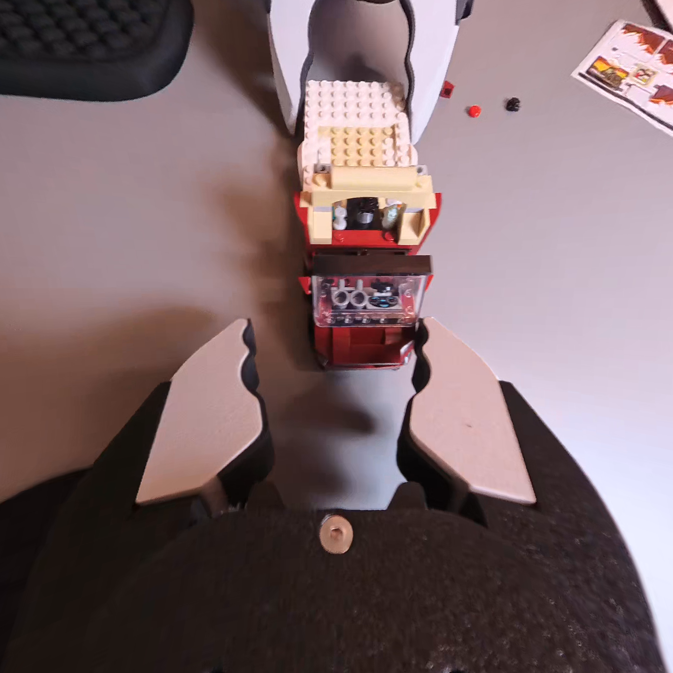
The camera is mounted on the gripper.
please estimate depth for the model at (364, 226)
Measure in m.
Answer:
About 0.134 meters
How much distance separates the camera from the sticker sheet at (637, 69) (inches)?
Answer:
About 8.7 inches
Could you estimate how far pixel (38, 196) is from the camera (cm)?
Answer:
About 18.4 centimeters
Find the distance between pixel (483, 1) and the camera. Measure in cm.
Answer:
About 23.5 centimeters
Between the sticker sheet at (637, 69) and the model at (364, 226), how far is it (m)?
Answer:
About 0.284 meters
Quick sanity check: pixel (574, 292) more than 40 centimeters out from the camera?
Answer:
No
